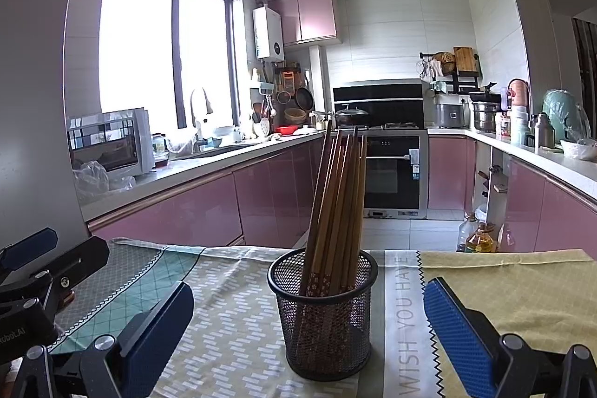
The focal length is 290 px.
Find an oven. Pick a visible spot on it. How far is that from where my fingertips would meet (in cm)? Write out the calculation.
Where the fingertips would meet: pixel (309, 283), depth ≈ 12.9 cm
Oven: pixel (396, 187), depth ≈ 236.0 cm
Forward = object depth − fingertip depth = 236.0 − 12.9 = 223.1 cm
Right of the fingertips ≈ 76.6 cm
Down from the fingertips ≈ -17.9 cm
Total distance = √(forward² + right² + down²) = √(223.1² + 76.6² + (-17.9)²) = 236.6 cm
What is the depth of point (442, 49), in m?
2.29
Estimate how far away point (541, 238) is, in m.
0.73
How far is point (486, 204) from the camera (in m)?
1.63
